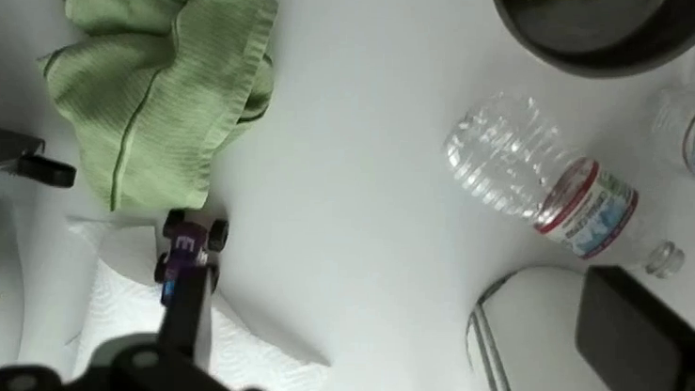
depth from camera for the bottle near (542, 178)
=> Approximately 56.3 centimeters.
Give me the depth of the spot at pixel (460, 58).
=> Approximately 55.0 centimeters.
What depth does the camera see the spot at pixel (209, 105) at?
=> Approximately 49.0 centimeters.
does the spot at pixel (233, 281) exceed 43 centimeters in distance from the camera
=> Yes.
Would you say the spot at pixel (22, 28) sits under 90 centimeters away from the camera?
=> Yes.
